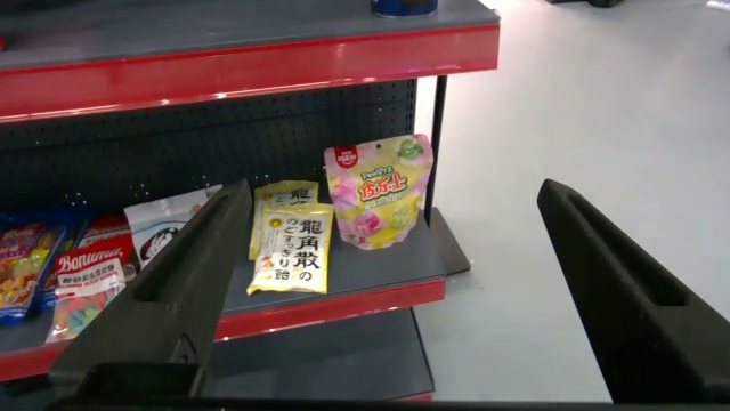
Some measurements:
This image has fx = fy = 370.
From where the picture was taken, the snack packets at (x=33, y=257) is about 0.66 metres away.
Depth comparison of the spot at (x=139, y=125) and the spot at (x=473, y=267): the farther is the spot at (x=473, y=267).
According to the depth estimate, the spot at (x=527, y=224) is 1.44 metres from the camera.
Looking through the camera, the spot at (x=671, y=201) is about 1.53 metres away.
